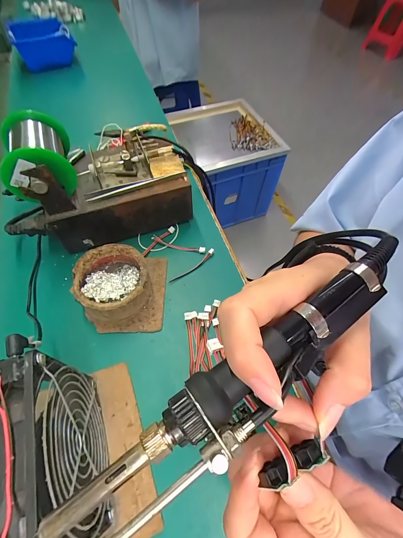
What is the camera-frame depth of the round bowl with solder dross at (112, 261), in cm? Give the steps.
Edge pixels: (71, 287), (150, 287)
Real span parallel to the image plane ≈ 9.4 cm
Span in pixels = 150 - 71 = 79 px
Focal length ≈ 270 px
Distance from the camera = focal length * real span / span in pixels = 270 * 9.4 / 79 = 32.1 cm
